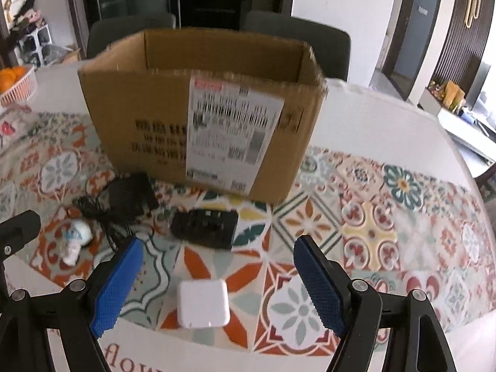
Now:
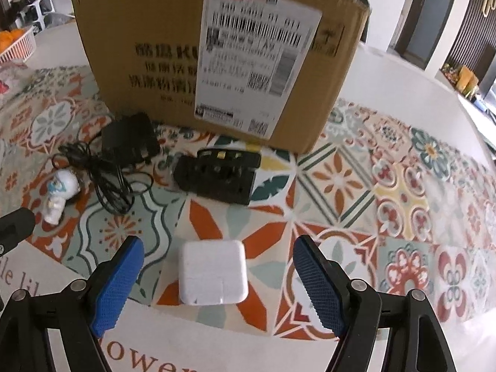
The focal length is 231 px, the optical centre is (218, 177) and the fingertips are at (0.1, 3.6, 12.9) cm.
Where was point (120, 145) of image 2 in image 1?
[125, 201]
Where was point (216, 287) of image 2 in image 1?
[205, 314]
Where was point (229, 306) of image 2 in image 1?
[217, 329]
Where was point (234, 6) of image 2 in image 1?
[214, 96]
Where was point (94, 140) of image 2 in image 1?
[102, 193]
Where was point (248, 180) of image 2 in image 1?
[229, 232]
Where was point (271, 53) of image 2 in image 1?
[245, 132]
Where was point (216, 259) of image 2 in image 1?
[205, 293]
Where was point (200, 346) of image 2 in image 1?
[196, 360]
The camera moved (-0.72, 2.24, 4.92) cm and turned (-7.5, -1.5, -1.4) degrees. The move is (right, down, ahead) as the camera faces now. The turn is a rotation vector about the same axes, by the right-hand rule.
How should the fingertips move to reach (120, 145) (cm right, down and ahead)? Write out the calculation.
Same point in image 1: (125, 201)
Lens distortion: too large to triangulate
Depth by eye ≈ 19.2 cm
Right of the camera ≈ -8.8 cm
Down from the camera ≈ -2.8 cm
Offset = (right, down, depth) - fingertips = (-8.8, -2.8, 19.2) - (0.1, 3.6, 12.9) = (-8.9, -6.4, 6.3) cm
Between the fingers? no
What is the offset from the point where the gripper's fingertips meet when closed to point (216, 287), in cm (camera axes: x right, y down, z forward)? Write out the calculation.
Same point in image 1: (205, 314)
Lens distortion: too large to triangulate
Depth by eye ≈ 13.3 cm
Right of the camera ≈ -0.1 cm
Down from the camera ≈ 6.9 cm
Offset = (right, down, depth) - fingertips = (-0.1, 6.9, 13.3) - (0.1, 3.6, 12.9) = (-0.2, 3.3, 0.4) cm
Between the fingers? no
